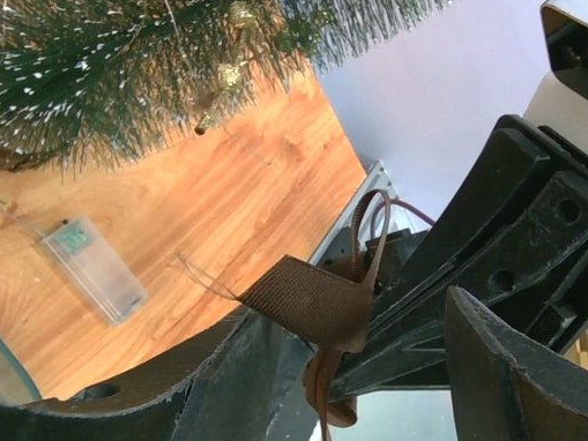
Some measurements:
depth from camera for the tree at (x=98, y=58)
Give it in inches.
9.7 inches.
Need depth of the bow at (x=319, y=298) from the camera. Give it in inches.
5.8 inches.
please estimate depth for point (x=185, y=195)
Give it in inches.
18.8 inches.
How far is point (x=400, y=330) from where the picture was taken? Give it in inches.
6.9 inches.
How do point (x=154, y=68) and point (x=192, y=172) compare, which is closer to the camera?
Point (x=154, y=68).
